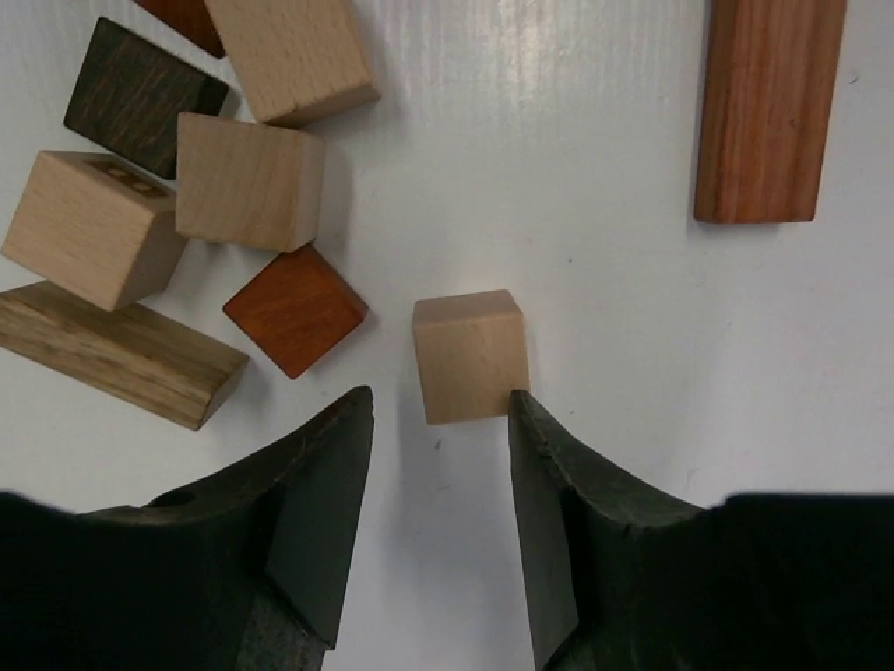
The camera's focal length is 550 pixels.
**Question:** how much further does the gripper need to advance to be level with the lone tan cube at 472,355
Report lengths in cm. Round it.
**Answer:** 1 cm

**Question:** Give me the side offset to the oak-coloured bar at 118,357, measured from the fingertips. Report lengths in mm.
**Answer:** left by 85 mm

